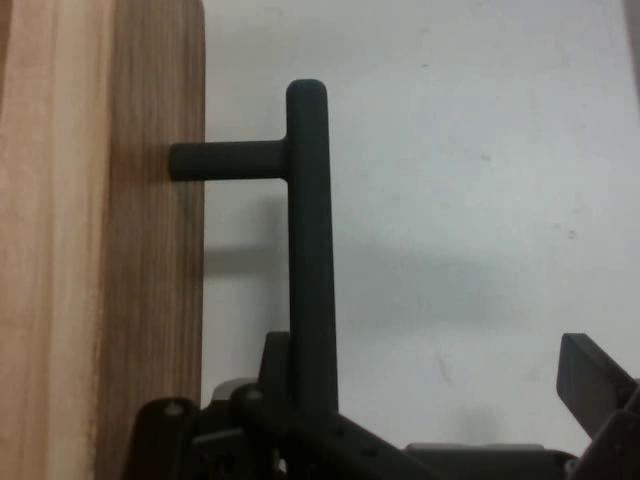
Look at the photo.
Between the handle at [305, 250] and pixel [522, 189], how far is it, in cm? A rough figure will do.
It comes to 14 cm.
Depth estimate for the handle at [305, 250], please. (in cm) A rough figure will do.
Approximately 18 cm.
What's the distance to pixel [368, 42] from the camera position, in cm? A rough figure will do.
The camera is 30 cm from pixel [368, 42].
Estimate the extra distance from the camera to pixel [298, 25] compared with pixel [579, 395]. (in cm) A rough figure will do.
14 cm, approximately.
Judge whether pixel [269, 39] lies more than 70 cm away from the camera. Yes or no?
no
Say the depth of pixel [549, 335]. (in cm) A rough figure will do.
I'd say 26 cm.
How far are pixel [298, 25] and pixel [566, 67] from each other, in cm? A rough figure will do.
Approximately 13 cm.
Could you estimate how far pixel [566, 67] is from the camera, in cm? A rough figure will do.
About 29 cm.
